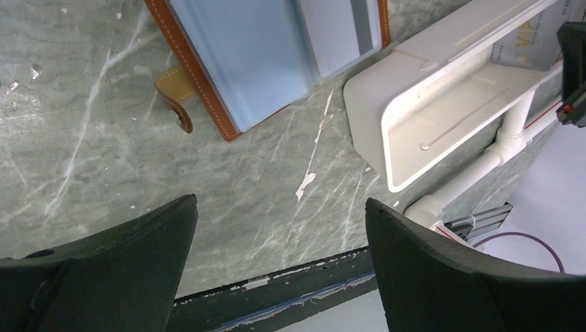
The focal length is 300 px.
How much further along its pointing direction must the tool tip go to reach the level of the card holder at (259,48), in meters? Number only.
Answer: 0.096
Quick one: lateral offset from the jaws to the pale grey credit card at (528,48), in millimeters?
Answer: 249 right
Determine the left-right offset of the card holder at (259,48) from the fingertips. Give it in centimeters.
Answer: 1.6 left
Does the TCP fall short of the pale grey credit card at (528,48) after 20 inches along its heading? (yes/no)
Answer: no
